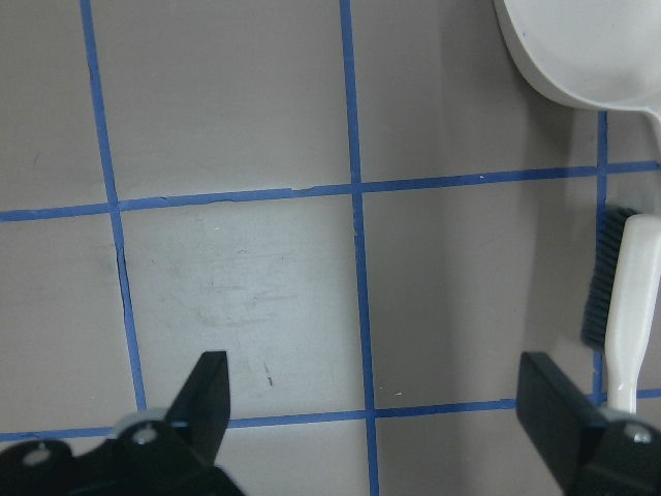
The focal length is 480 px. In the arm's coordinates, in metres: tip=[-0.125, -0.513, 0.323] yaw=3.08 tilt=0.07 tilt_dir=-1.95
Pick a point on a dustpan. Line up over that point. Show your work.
Dustpan: at (589, 54)
Spot straight below the gripper: (350, 241)
Gap right in the picture: about 0.223 m
Gap up in the picture: about 0.174 m
Picture right, in the arm's axes = (cos(yaw), sin(yaw)) = (cos(3.08), sin(3.08)) = (-0.998, 0.062)
Picture up, in the arm's axes = (-sin(yaw), cos(yaw)) = (-0.062, -0.998)
Move = gap right * picture right + gap up * picture up = 0.223 * (-0.998, 0.062) + 0.174 * (-0.062, -0.998) = (-0.233, -0.160) m
Target = tip + move = (-0.125, -0.513) + (-0.233, -0.160) = (-0.358, -0.673) m
Distance to move = sqrt((-0.233)^2 + (-0.160)^2) = 0.283 m
Lined up to begin with (within 0.02 m)? 0.283 >= 0.02, so no
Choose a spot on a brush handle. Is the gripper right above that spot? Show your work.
Brush handle: at (638, 258)
Spot straight below the gripper: (350, 241)
Gap right in the picture: about 0.252 m
Gap up in the picture: about -0.011 m
Picture right, in the arm's axes = (cos(yaw), sin(yaw)) = (cos(3.08), sin(3.08)) = (-0.998, 0.062)
Picture up, in the arm's axes = (-sin(yaw), cos(yaw)) = (-0.062, -0.998)
Move = gap right * picture right + gap up * picture up = 0.252 * (-0.998, 0.062) + (-0.011) * (-0.062, -0.998) = (-0.251, 0.027) m
Target = tip + move = (-0.125, -0.513) + (-0.251, 0.027) = (-0.376, -0.486) m
Distance to move = sqrt((-0.251)^2 + 0.027^2) = 0.252 m
Lined up (within 0.02 m)? 0.252 >= 0.02, so no
